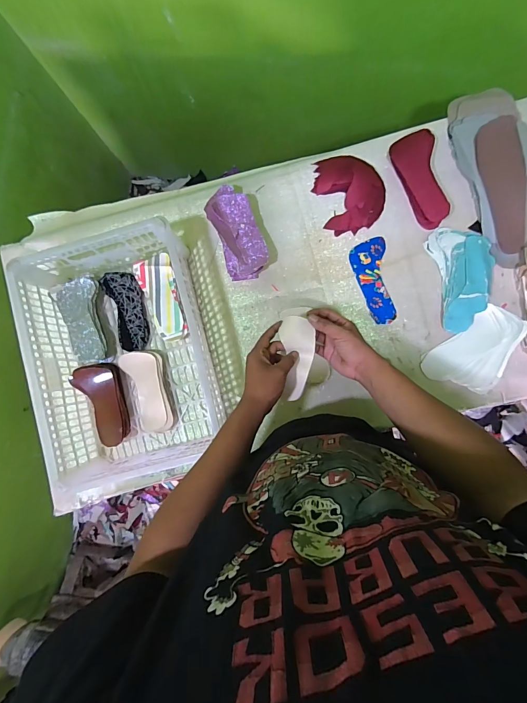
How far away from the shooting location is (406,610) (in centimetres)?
19.5

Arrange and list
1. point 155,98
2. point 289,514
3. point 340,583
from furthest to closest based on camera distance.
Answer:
point 155,98 > point 289,514 > point 340,583

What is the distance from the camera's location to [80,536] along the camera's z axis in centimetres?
139.8

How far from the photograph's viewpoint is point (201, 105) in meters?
1.042

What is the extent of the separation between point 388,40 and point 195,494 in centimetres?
105.1

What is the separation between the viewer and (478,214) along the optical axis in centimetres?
68.5

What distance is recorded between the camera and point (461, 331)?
2.217ft

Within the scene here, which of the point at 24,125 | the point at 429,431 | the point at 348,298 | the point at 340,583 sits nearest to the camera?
the point at 340,583

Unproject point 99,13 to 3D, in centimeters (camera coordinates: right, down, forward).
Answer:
(-37.6, -77.5, 78.6)

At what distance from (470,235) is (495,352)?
0.237 metres

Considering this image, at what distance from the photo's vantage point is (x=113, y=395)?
2.270ft

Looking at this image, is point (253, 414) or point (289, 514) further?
point (253, 414)

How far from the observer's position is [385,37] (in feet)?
2.585

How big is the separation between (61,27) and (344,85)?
71.8 centimetres

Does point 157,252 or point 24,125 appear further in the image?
point 24,125

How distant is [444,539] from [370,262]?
575 millimetres

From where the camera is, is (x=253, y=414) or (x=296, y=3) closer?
(x=253, y=414)

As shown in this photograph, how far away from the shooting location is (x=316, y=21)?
2.539 ft

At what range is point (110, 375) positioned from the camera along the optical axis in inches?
27.70

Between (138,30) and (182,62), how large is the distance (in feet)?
0.381

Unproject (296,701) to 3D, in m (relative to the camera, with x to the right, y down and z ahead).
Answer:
(0.016, 0.175, 0.165)

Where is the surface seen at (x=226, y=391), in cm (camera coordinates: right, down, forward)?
(-8.0, 8.6, 72.1)

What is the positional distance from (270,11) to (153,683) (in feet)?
3.655
